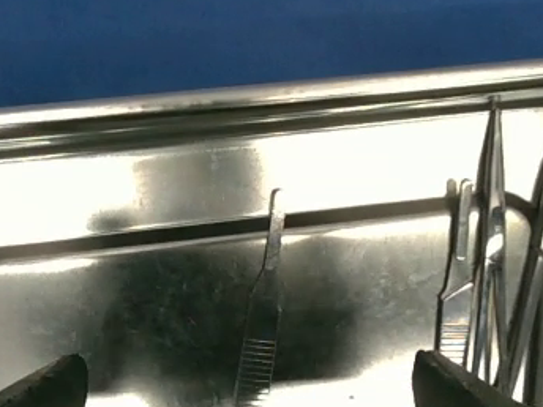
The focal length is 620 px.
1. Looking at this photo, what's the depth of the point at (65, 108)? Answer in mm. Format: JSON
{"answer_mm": 128}
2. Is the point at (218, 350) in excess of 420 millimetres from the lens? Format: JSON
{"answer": false}
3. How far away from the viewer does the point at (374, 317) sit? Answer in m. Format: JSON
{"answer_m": 0.18}
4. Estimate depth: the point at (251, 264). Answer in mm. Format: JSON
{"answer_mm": 177}
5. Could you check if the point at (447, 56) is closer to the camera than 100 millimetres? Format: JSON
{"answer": false}
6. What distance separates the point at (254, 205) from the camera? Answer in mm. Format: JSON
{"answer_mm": 177}
